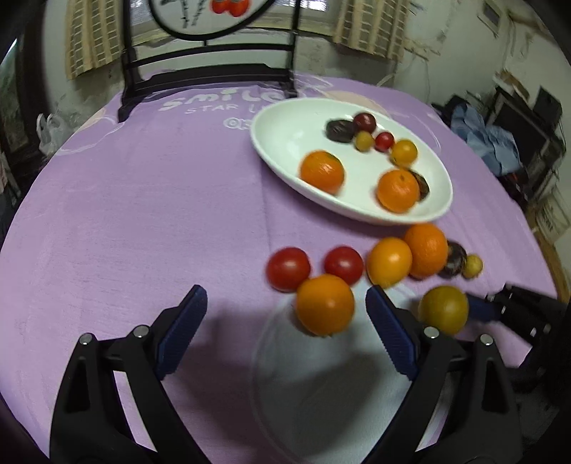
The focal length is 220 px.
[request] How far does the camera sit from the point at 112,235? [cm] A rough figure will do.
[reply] About 15cm
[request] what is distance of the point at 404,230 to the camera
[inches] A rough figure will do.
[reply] About 8in
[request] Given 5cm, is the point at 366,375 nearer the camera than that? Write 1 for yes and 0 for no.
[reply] 0
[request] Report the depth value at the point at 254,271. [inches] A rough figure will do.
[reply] About 6in
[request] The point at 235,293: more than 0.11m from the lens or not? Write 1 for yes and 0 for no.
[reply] 1
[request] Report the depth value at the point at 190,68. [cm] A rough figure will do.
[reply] About 33cm
